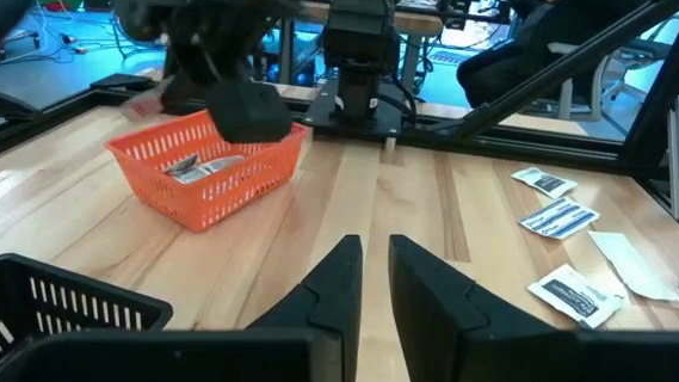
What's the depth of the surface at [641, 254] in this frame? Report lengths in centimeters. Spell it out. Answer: thirty-six centimetres
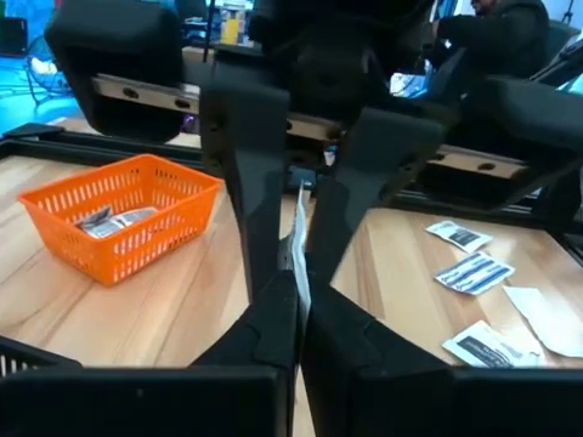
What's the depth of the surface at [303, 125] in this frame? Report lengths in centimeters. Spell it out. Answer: sixteen centimetres
